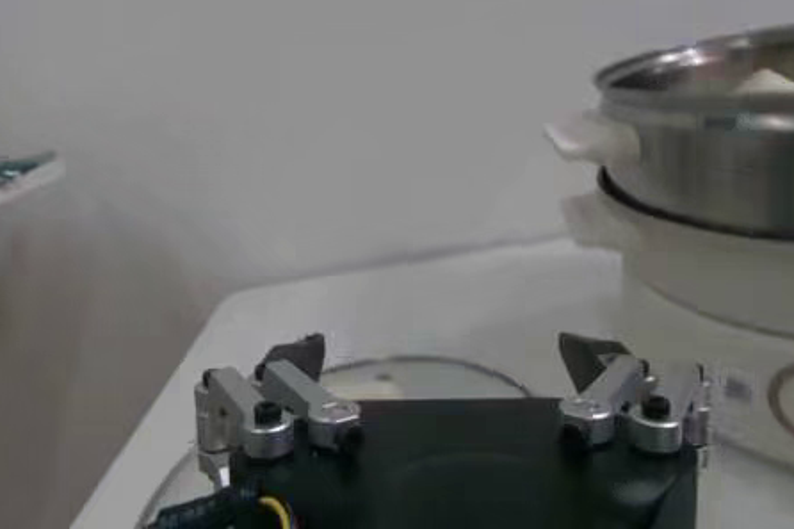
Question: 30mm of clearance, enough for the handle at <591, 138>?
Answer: no

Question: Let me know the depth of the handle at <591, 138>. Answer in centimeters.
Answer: 35.8cm

